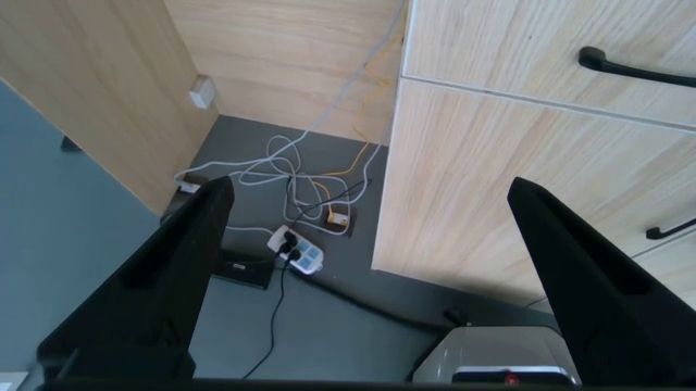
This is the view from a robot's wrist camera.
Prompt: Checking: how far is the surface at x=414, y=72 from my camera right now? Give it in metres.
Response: About 0.399 meters

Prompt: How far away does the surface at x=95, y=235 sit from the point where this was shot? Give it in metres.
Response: About 1.083 meters

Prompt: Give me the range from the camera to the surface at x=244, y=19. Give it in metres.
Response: About 0.933 meters

